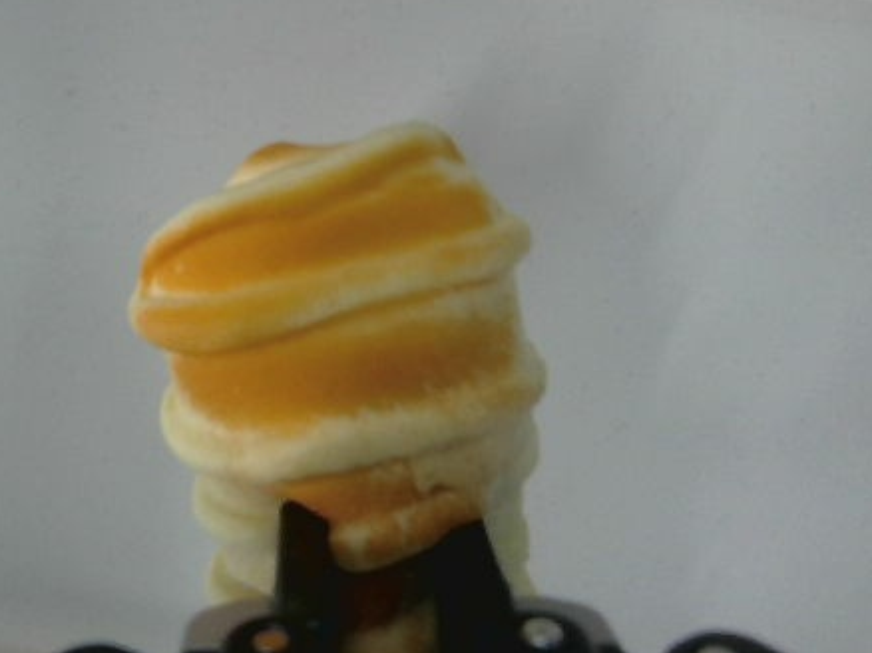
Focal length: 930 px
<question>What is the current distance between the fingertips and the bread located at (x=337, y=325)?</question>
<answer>1.8 inches</answer>
